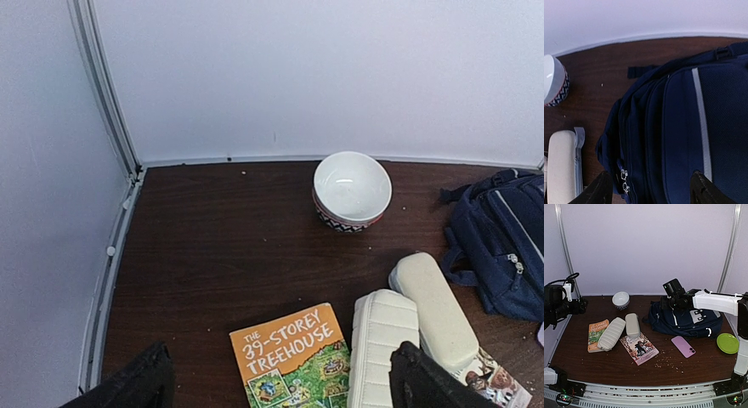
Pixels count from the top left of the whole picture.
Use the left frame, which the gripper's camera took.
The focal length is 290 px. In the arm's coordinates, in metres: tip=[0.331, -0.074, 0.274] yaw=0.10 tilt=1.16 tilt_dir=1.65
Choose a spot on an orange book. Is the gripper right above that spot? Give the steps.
Orange book: at (293, 357)
Where the gripper would land: (270, 405)
Offset right in the picture ≈ 0.025 m
Offset up in the picture ≈ 0.059 m
Picture right, in the arm's axes = (cos(yaw), sin(yaw)) = (cos(0.10), sin(0.10)) = (0.995, 0.100)
Picture up, in the arm's axes = (-sin(yaw), cos(yaw)) = (-0.100, 0.995)
Move = offset right × picture right + offset up × picture up = 0.025 × (0.995, 0.100) + 0.059 × (-0.100, 0.995) = (0.019, 0.061) m
Target = tip + move = (0.331, -0.074) + (0.019, 0.061) = (0.350, -0.013) m
Distance to move = √(0.019² + 0.061²) = 0.064 m
Lined up (within 0.02 m)? 0.064 ≥ 0.02, so no
